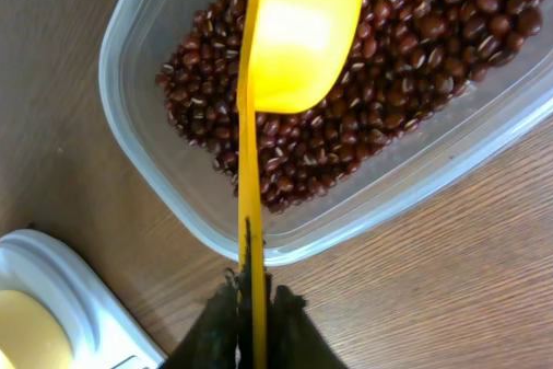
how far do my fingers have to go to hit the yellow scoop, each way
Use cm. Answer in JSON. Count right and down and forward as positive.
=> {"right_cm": 1.4, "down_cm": -7.0, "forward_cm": 5.3}
